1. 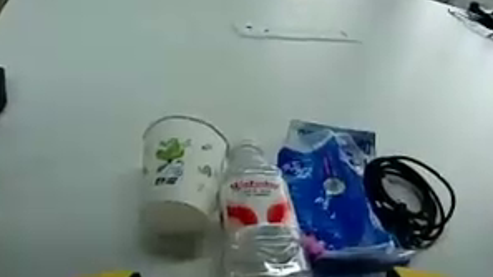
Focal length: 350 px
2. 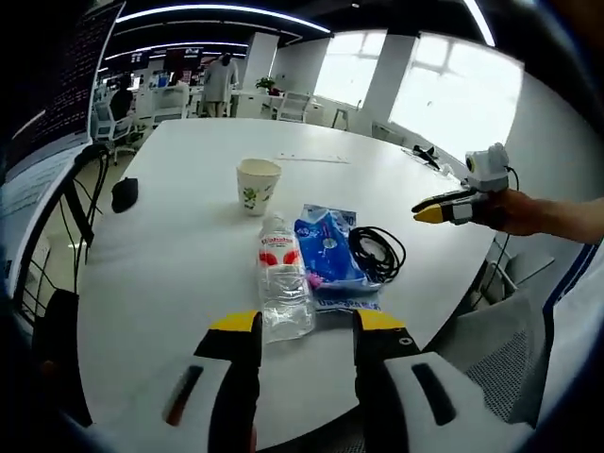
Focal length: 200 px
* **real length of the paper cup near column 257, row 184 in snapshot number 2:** 0.099 meters
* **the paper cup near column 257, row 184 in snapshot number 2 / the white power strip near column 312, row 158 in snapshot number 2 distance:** 0.382 meters
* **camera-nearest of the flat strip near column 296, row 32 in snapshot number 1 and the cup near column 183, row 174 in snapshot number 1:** the cup
